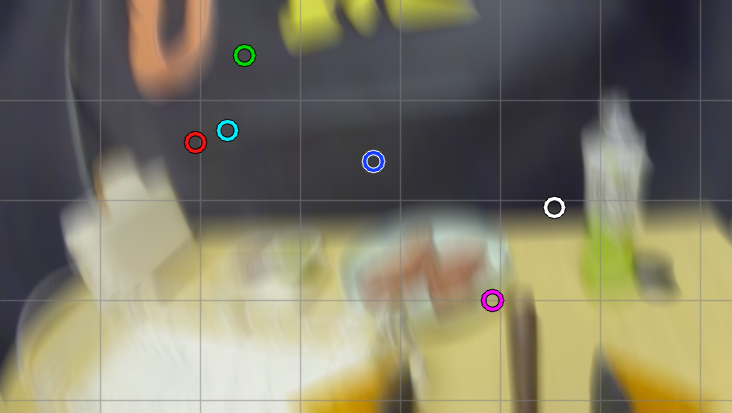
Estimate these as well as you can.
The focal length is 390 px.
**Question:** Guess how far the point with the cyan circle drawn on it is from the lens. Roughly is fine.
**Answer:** 733 mm

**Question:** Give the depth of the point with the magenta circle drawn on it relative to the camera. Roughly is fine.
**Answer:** 388 mm

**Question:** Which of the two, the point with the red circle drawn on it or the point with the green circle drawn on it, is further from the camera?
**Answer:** The point with the red circle drawn on it

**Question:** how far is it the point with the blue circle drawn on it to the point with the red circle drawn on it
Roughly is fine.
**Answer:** 418 mm

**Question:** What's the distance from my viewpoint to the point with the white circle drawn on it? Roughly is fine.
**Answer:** 582 mm

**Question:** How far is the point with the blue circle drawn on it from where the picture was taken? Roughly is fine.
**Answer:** 660 mm

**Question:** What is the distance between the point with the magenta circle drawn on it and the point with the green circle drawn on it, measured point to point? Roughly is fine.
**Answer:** 642 mm

